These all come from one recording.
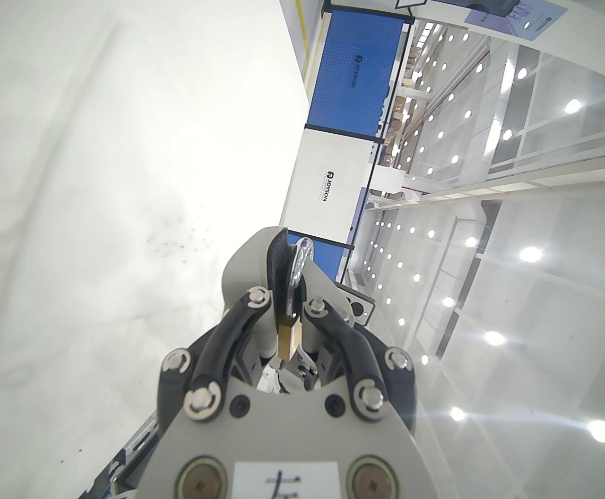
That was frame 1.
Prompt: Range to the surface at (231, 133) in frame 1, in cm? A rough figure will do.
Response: 28 centimetres.

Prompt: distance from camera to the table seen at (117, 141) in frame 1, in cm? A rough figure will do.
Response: 15 centimetres.

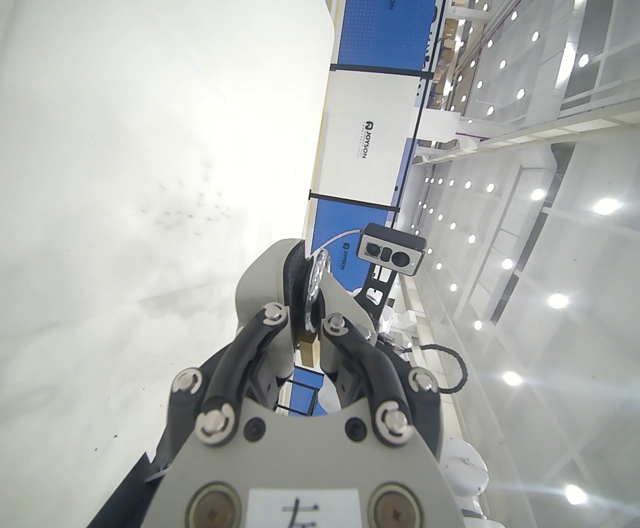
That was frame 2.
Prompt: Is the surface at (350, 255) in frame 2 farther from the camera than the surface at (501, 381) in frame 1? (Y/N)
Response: N.

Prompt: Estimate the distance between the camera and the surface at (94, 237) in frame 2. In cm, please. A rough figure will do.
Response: 15 centimetres.

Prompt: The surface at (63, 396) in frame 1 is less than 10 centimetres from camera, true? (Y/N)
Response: N.

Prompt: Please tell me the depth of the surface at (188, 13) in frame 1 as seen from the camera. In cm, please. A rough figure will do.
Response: 16 centimetres.

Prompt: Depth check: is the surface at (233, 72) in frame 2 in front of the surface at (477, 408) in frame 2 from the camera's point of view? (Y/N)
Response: Y.

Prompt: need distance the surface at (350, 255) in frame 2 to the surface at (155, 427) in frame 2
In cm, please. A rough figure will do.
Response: 282 centimetres.

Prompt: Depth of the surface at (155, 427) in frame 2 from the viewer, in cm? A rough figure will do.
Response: 27 centimetres.

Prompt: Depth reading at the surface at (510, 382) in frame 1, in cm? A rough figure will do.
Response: 511 centimetres.

